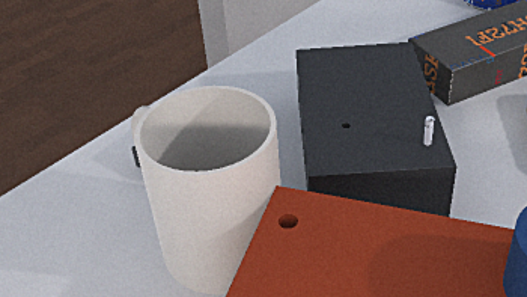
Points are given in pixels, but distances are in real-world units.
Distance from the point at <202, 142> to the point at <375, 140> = 11.2 centimetres
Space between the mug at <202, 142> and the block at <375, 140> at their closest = 1.8 centimetres
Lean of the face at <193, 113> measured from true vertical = 0°
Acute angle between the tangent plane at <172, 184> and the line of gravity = 0°
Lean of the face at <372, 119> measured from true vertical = 90°
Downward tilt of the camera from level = 41°
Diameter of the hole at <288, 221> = 1.1 centimetres
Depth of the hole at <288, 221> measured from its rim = 1.0 centimetres
